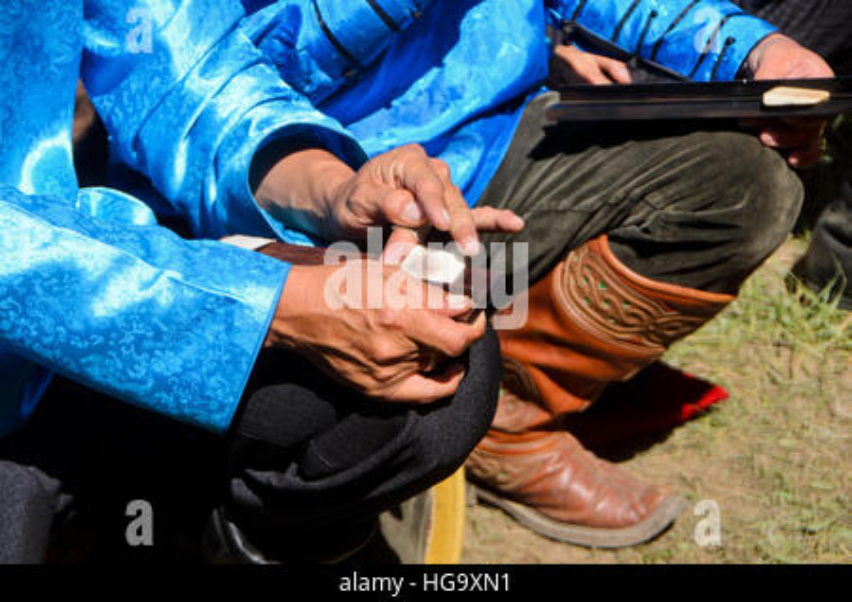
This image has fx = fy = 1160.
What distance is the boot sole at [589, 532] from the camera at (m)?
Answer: 1.33
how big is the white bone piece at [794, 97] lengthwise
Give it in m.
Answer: 0.06
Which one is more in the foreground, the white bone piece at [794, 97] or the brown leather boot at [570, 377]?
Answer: white bone piece
